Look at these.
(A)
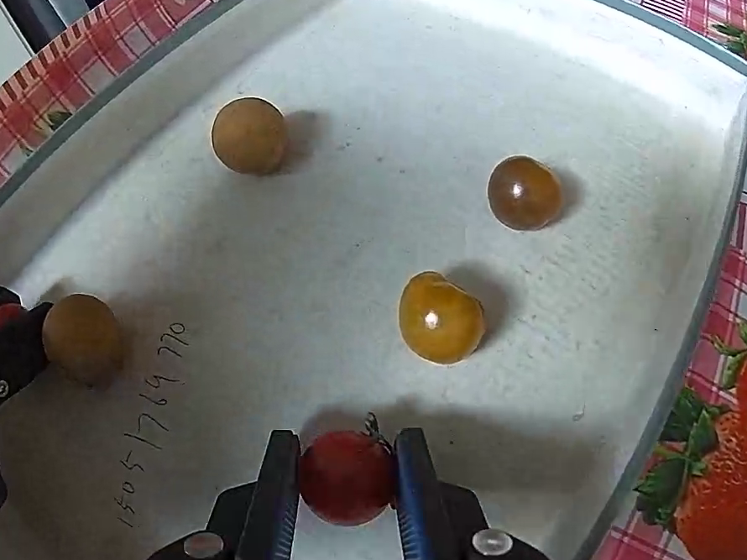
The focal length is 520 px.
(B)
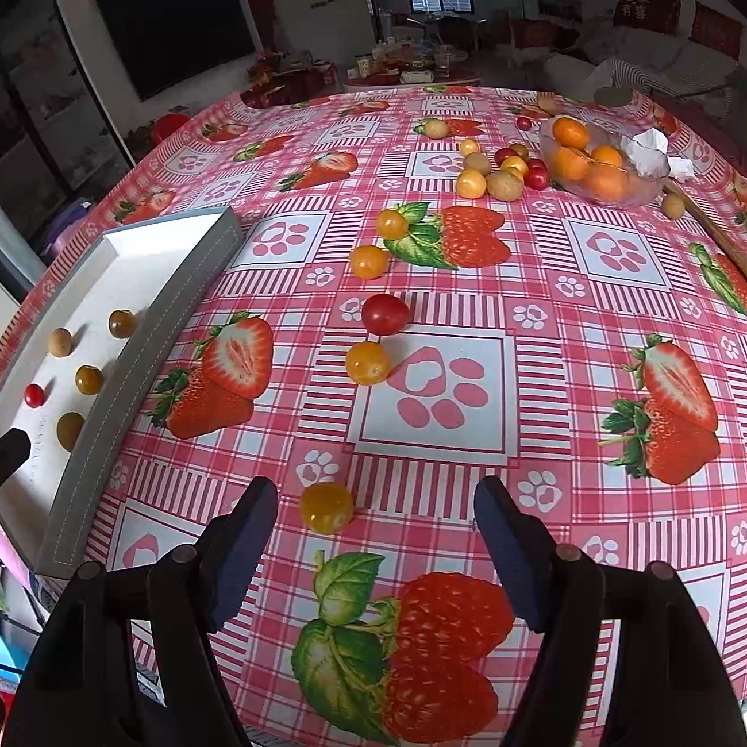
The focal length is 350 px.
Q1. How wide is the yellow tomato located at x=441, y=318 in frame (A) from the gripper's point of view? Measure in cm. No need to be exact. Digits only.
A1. 2

